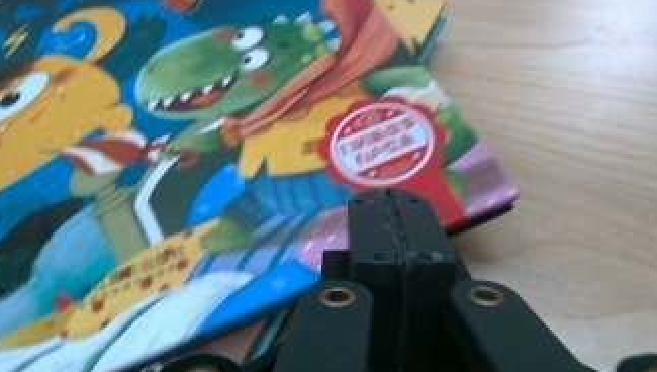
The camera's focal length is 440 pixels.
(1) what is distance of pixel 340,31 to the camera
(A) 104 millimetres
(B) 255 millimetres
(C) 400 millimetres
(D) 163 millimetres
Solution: D
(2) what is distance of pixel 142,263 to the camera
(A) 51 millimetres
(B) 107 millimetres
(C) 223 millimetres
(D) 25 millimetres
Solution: B
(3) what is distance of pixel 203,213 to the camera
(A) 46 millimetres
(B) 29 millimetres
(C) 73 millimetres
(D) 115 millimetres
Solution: D
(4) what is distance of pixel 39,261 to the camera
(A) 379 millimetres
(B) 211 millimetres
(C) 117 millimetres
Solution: C
